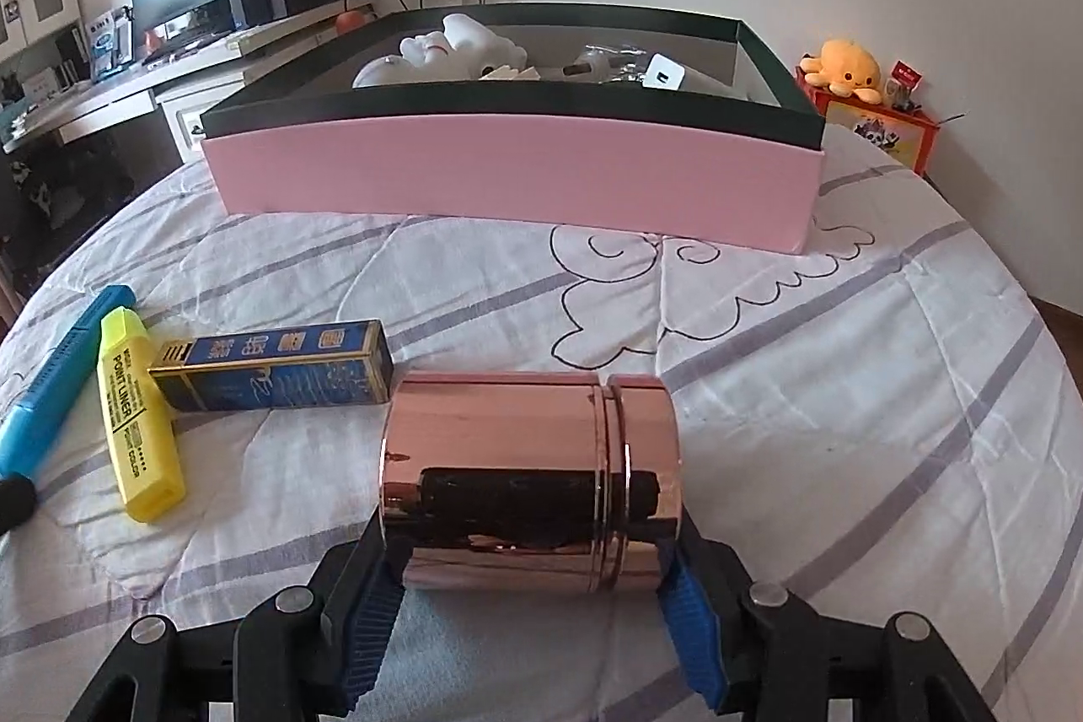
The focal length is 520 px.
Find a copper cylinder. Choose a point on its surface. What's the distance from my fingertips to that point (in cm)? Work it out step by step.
Where the fingertips would meet: pixel (530, 513), depth ≈ 12.9 cm
Copper cylinder: pixel (515, 482), depth ≈ 8.6 cm
Forward = object depth - fingertip depth = 8.6 - 12.9 = -4.3 cm
Right of the fingertips ≈ -0.3 cm
Down from the fingertips ≈ -1.8 cm
Straight-line distance = √(forward² + right² + down²) = √((-4.3)² + (-0.3)² + (-1.8)²) = 4.7 cm
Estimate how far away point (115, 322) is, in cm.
15.5
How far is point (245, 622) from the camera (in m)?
0.066
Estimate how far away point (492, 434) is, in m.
0.089
